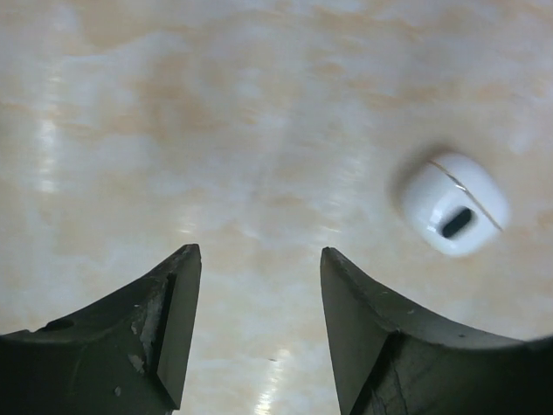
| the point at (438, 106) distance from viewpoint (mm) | 196 |
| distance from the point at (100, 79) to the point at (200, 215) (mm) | 83 |
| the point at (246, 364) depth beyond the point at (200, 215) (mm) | 41 |
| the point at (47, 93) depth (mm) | 172 |
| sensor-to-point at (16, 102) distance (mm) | 172 |
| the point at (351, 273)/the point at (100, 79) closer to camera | point at (351, 273) |
